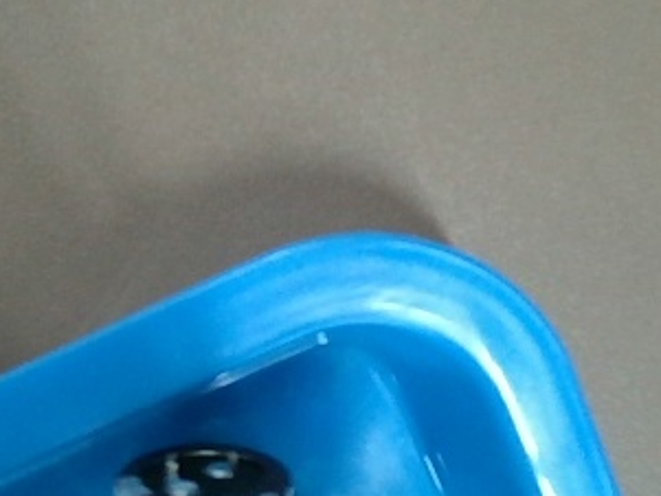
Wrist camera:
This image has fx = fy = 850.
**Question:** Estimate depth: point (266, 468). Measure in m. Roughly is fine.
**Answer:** 0.14 m or so.

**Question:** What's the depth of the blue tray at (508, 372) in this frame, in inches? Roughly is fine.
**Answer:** I'd say 5 in.

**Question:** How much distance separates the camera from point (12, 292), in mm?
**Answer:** Maybe 150 mm.

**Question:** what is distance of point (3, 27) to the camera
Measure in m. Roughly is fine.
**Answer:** Point (3, 27) sits about 0.14 m away.

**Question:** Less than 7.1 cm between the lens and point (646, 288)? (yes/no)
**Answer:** no

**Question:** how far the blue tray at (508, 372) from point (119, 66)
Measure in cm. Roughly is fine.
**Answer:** roughly 8 cm

